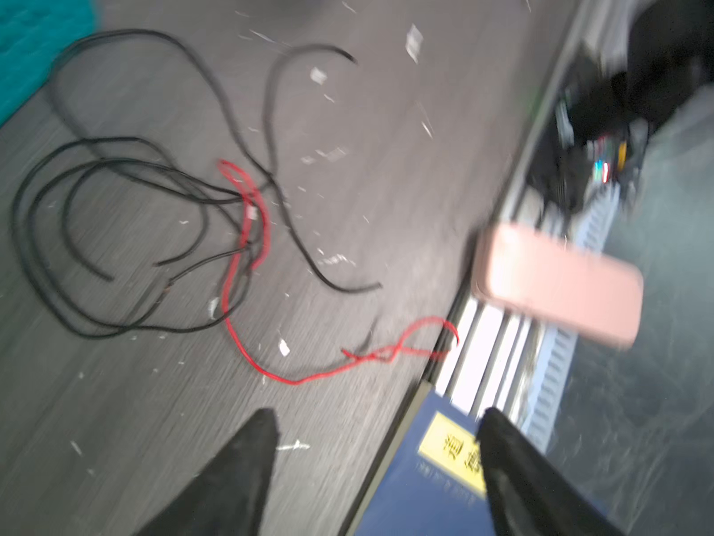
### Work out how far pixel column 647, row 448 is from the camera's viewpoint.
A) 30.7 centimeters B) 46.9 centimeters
A) 30.7 centimeters

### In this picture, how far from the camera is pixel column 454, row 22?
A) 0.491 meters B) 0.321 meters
B) 0.321 meters

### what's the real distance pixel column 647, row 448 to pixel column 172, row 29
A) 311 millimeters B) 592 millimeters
B) 592 millimeters

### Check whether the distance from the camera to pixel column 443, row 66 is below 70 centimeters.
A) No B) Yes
B) Yes

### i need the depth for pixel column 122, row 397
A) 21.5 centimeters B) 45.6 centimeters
A) 21.5 centimeters

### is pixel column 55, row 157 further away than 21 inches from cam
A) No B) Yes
A) No

